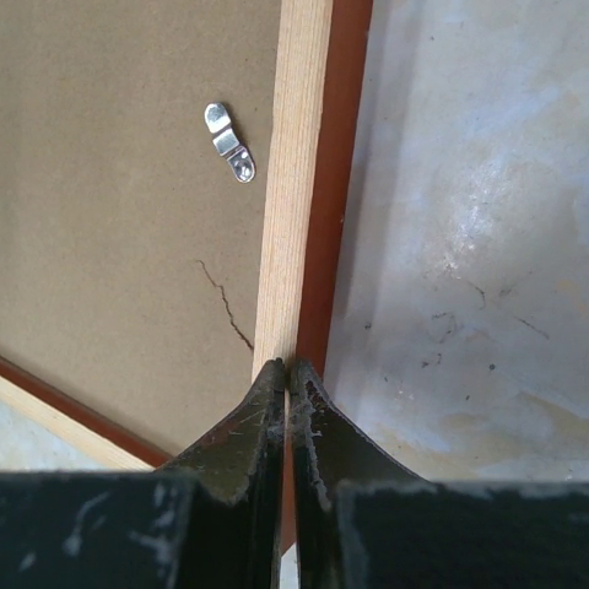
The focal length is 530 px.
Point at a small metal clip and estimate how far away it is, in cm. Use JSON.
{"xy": [233, 150], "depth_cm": 16.1}
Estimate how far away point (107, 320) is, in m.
0.217
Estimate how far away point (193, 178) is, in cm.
17.4
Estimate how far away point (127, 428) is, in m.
0.227
